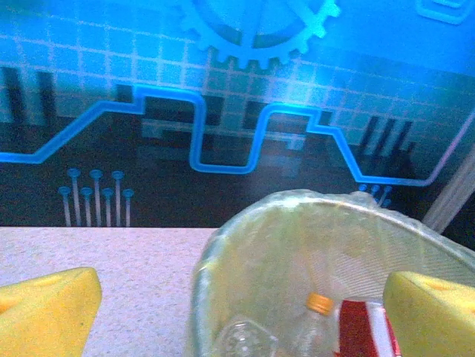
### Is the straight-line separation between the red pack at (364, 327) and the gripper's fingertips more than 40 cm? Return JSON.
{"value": false}

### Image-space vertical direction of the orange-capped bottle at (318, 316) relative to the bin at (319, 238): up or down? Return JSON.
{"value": "down"}

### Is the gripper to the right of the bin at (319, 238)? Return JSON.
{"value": false}

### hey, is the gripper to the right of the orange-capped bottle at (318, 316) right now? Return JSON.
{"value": false}

